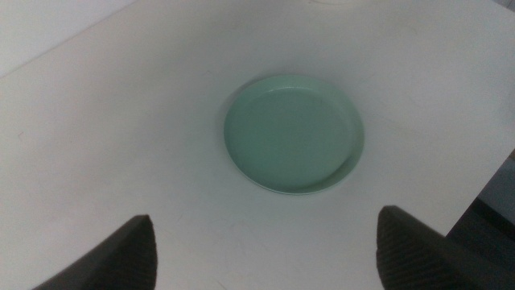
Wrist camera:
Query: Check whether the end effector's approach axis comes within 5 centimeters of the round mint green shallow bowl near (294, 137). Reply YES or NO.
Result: NO
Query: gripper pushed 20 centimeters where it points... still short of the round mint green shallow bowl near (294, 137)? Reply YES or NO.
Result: YES
